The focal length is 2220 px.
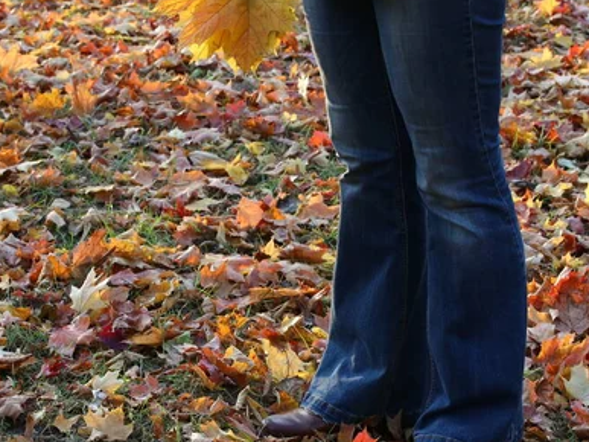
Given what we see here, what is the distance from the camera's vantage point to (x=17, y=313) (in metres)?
6.55

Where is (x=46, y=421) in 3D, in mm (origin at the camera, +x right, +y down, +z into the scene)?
(-633, 510, 5643)

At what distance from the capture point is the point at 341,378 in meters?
5.27

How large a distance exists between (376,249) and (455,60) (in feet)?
2.94

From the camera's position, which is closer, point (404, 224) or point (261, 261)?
point (404, 224)

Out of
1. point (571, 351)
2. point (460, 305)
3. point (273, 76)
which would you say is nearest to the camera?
point (460, 305)

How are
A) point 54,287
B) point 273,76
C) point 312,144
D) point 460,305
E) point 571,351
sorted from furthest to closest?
point 273,76 → point 312,144 → point 54,287 → point 571,351 → point 460,305

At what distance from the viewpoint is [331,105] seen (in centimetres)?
482

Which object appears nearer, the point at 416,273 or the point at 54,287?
the point at 416,273

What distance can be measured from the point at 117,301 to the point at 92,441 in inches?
49.9

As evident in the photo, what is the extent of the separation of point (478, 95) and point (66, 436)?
175 centimetres

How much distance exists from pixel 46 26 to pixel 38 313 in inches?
244

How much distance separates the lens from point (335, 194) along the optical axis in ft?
27.5

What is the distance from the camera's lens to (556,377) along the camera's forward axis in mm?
5786

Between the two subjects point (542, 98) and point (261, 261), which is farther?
point (542, 98)

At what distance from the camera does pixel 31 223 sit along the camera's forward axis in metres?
7.95

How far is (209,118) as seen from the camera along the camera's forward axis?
992 cm

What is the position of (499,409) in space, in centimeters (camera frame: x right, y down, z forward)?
(44, 41, 478)

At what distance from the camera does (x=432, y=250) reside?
4.65 m

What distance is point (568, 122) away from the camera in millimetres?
9591

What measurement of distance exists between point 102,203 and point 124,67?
117 inches

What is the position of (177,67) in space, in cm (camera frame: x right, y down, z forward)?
(-60, -78, 1132)

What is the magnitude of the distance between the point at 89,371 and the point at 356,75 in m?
1.76
